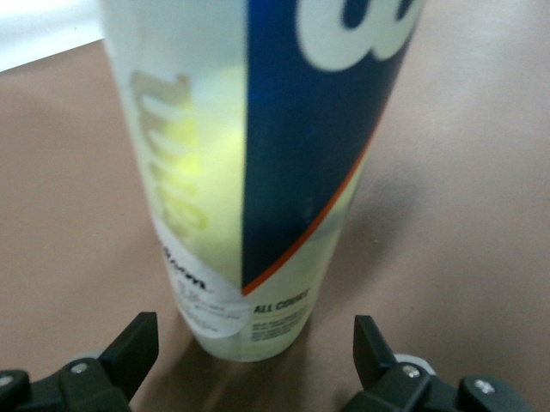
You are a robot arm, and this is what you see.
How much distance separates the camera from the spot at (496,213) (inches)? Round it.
10 in
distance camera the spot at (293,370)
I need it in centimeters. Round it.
17 cm
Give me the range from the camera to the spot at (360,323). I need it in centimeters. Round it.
14 cm
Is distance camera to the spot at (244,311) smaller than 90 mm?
no
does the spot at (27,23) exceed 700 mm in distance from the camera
no
